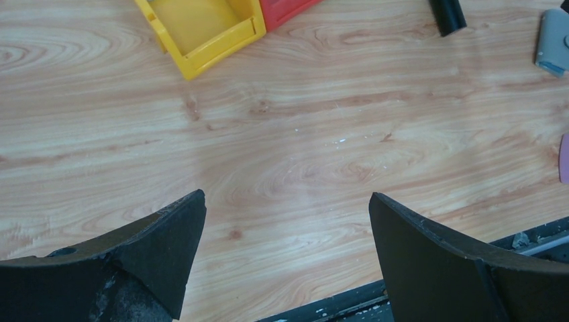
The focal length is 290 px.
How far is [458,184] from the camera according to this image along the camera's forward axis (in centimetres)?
47.1

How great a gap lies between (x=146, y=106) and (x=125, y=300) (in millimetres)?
325

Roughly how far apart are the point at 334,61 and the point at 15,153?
0.407m

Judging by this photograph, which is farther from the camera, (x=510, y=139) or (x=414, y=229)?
(x=510, y=139)

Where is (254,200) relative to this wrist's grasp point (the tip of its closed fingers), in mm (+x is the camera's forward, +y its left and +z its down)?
(233, 45, 30)

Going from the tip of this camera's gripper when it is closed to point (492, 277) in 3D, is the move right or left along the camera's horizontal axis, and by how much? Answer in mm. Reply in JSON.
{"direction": "right", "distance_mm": 45}

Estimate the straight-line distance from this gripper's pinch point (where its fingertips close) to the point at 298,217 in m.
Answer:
0.254

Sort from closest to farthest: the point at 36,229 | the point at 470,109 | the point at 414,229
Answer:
1. the point at 414,229
2. the point at 36,229
3. the point at 470,109

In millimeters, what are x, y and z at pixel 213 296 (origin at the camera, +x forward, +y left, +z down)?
(361, 95, 167)

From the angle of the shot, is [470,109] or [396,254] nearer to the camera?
[396,254]

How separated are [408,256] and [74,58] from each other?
1.333ft

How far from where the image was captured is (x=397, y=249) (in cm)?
11.2

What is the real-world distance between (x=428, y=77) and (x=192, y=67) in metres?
0.364

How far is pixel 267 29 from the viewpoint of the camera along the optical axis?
1.209 ft

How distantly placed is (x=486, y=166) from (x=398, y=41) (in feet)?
0.844

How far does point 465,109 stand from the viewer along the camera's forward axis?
48.4 centimetres

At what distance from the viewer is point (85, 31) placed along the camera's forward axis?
1.116ft

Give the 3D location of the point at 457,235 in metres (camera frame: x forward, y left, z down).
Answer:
(0.091, -0.053, 0.023)

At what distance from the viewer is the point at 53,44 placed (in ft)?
1.085

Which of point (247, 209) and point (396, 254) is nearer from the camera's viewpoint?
point (396, 254)

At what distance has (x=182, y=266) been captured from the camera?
118 millimetres

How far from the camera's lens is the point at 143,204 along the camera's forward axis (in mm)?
347

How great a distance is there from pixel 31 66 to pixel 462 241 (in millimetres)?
438

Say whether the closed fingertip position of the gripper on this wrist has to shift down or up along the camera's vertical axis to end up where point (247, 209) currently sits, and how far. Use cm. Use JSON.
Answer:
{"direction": "down", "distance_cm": 4.2}

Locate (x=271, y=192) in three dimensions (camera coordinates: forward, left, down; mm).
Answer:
(389, 25, 38)

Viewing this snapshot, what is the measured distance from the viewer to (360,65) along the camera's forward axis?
1.428ft

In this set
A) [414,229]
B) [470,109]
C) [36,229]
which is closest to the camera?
[414,229]
